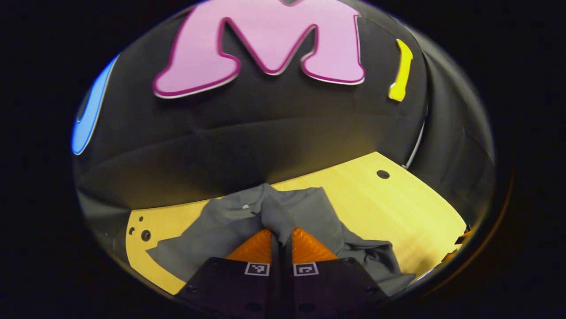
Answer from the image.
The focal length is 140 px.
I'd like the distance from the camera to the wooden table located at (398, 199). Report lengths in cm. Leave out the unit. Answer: 32.7
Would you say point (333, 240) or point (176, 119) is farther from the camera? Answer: point (333, 240)
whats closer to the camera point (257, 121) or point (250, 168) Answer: point (257, 121)
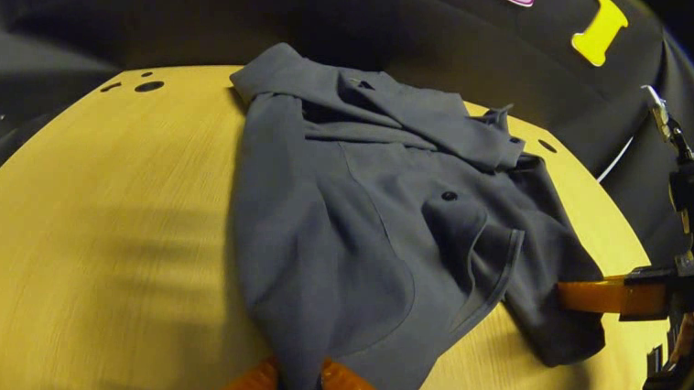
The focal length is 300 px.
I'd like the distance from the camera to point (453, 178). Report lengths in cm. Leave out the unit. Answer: 30.3
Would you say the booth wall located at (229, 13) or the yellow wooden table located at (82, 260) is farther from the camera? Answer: booth wall
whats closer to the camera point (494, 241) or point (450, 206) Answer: point (494, 241)
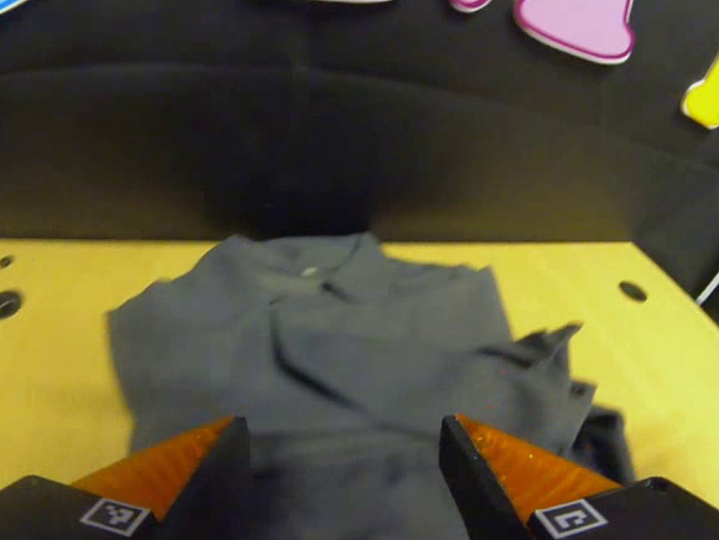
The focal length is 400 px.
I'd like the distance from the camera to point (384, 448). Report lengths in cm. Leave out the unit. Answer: 26.8
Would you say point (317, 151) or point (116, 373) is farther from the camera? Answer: point (317, 151)
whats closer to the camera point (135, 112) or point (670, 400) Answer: point (135, 112)
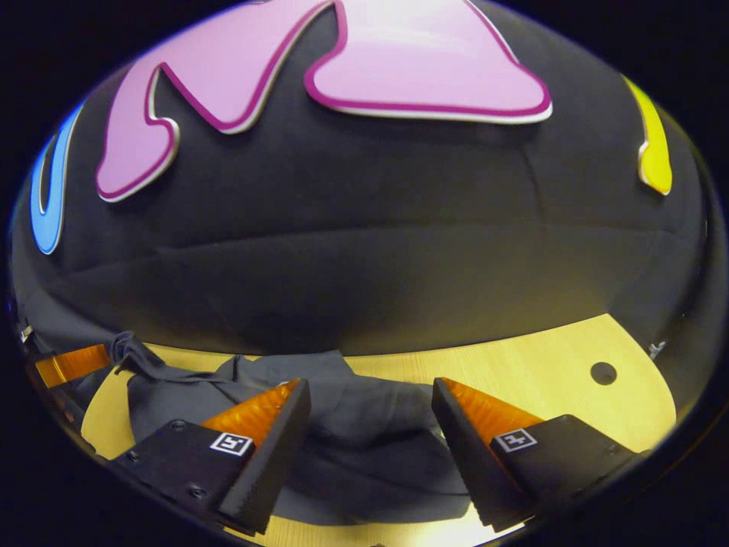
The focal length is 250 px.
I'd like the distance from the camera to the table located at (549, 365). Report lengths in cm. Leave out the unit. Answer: 26.2
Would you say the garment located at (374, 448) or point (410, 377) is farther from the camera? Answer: point (410, 377)
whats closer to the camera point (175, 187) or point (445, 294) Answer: point (175, 187)
